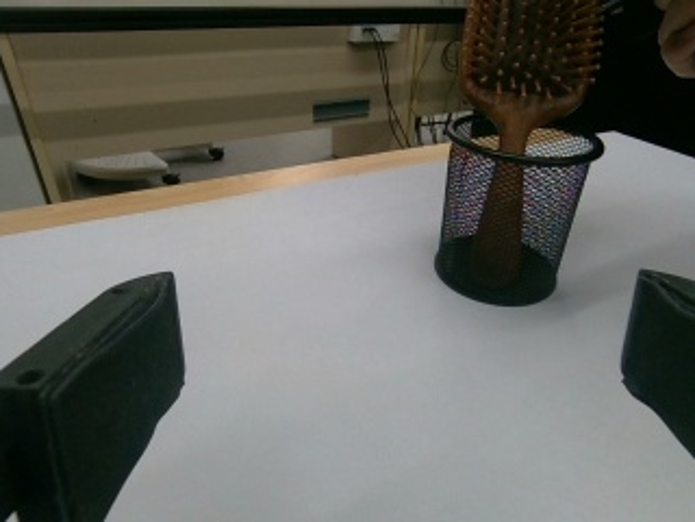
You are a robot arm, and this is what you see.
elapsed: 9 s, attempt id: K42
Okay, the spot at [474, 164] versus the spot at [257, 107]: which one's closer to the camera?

The spot at [474, 164]

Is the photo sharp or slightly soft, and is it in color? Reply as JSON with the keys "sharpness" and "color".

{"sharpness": "slightly soft", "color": true}

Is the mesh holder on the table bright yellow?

No, the mesh holder is black.

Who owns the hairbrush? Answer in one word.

Unknown

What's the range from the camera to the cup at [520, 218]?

Around 269 mm

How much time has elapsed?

9 s

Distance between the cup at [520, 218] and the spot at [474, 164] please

Around 41 mm

